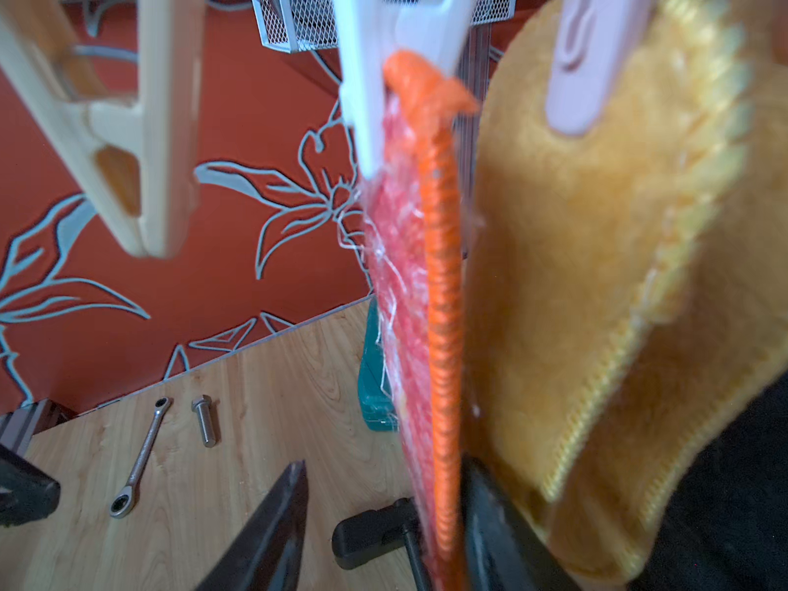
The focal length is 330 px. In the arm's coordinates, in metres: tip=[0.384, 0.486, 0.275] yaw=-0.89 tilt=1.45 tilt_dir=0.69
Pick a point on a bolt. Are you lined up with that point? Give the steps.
Bolt: at (201, 405)
Where the gripper would land if lowered vertically: below the picture
Gap right in the picture: about -0.256 m
Gap up in the picture: about 0.221 m
Picture right, in the arm's axes = (cos(yaw), sin(yaw)) = (cos(-0.89), sin(-0.89)) = (0.629, -0.777)
Picture up, in the arm's axes = (-sin(yaw), cos(yaw)) = (0.777, 0.629)
Move = gap right * picture right + gap up * picture up = -0.256 * (0.629, -0.777) + 0.221 * (0.777, 0.629) = (0.011, 0.338) m
New position = tip + move = (0.384, 0.486) + (0.011, 0.338) = (0.395, 0.824) m
Distance to move = sqrt(0.011^2 + 0.338^2) = 0.338 m
Lined up (within 0.02 m)? 0.338 >= 0.02, so no
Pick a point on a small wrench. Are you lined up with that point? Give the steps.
Small wrench: at (122, 503)
Where the gripper would land if lowered vertically: below the picture
Gap right in the picture: about -0.303 m
Gap up in the picture: about 0.122 m
Picture right, in the arm's axes = (cos(yaw), sin(yaw)) = (cos(-0.89), sin(-0.89)) = (0.629, -0.777)
Picture up, in the arm's axes = (-sin(yaw), cos(yaw)) = (0.777, 0.629)
Move = gap right * picture right + gap up * picture up = -0.303 * (0.629, -0.777) + 0.122 * (0.777, 0.629) = (-0.096, 0.312) m
New position = tip + move = (0.384, 0.486) + (-0.096, 0.312) = (0.288, 0.798) m
Distance to move = sqrt((-0.096)^2 + 0.312^2) = 0.326 m
Lined up (within 0.02 m)? 0.326 >= 0.02, so no
